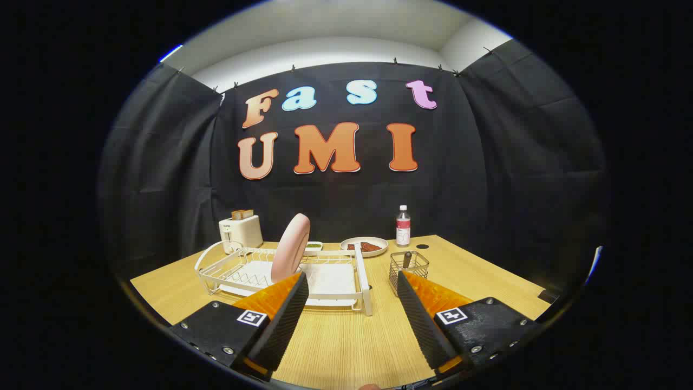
Prompt: Find out if point x=223, y=230 is farther than 1 m from the camera
Response: no

Prompt: Estimate the true distance between point x=470, y=169 and point x=223, y=230. Round it.
Response: 1.23 m

Prompt: Depth check: is point x=470, y=192 in front of point x=227, y=273 from the camera's point of view?
Response: no

Prompt: Find the distance between point x=474, y=237 and the camera. Round it.
Response: 0.84 m

Prompt: From where this photo was taken, how far away is point x=470, y=169? Round it.
Response: 0.81 m

Prompt: Is point x=234, y=195 nearer than 0.5 m to the camera or not?
Response: no

Prompt: How far is point x=378, y=101 from where the picture was taken? Round it.
Response: 0.83 m

